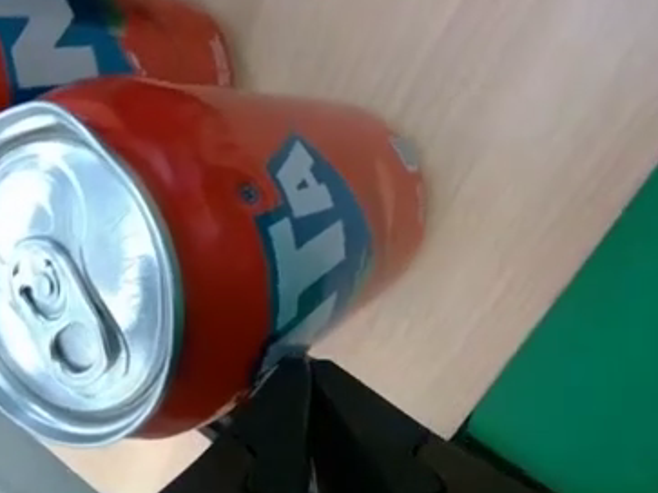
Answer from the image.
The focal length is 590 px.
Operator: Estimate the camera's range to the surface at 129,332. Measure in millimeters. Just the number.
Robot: 88
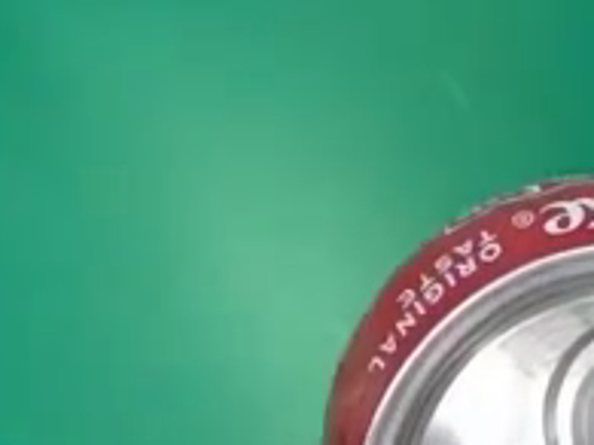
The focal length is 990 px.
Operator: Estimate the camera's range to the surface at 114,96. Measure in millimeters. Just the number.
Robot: 308
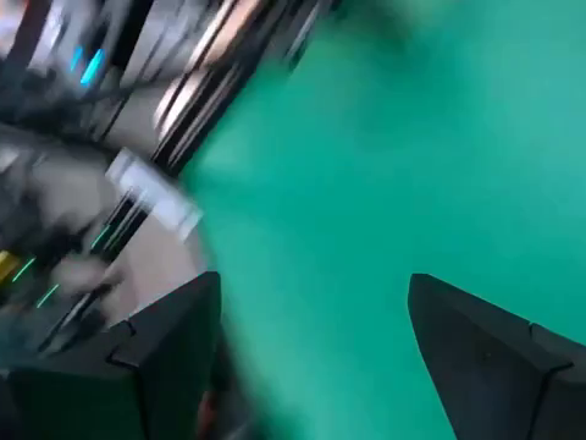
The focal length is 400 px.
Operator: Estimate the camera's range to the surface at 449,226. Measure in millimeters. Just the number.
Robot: 349
